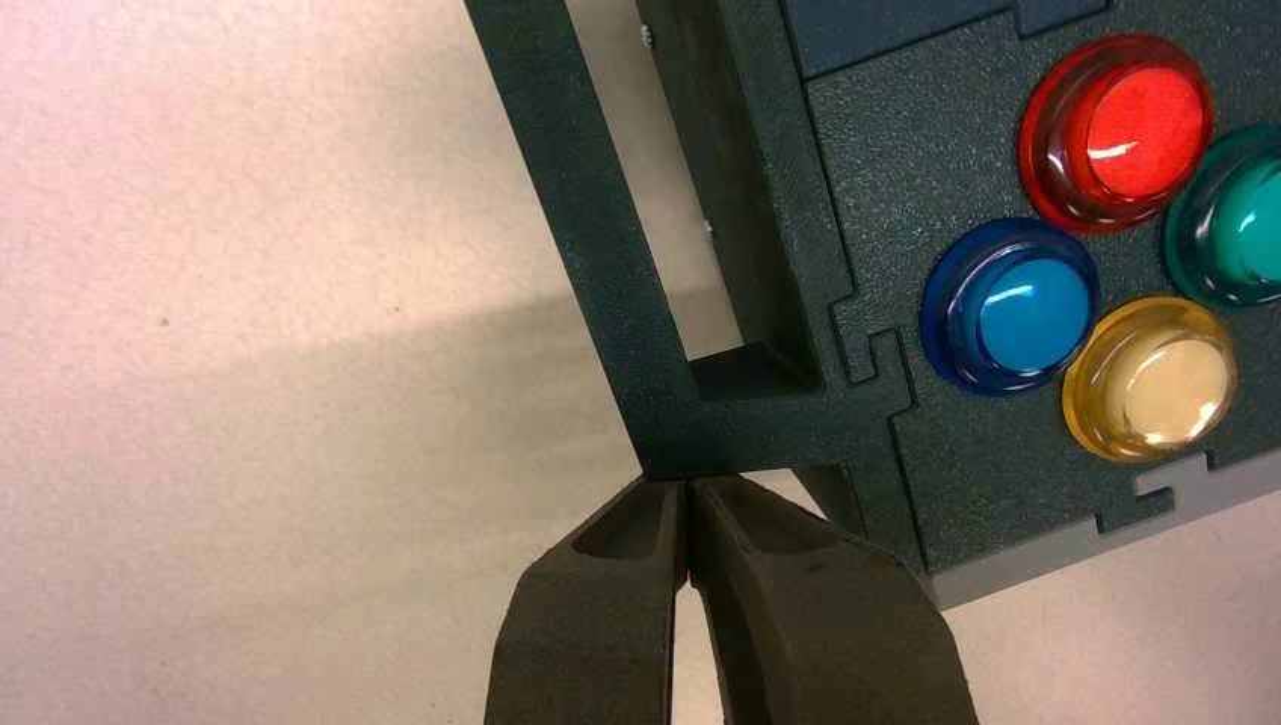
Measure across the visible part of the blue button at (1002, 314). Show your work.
Physical size: about 3.2 cm
Opposite edges: (962, 387), (1052, 227)
Apparent size = sqrt((1052 - 962)^2 + (387 - 227)^2) = 184 px
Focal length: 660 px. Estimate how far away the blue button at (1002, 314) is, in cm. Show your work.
Distance = focal length * physical size / apparent size = 660 * 3.2 / 184 = 11.5 cm
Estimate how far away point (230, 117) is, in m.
0.178
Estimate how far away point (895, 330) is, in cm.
11.8
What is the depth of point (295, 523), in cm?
20.9
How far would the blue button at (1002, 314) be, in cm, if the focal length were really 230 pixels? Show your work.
Distance = focal length * physical size / apparent size = 230 * 3.2 / 184 = 4.0 cm
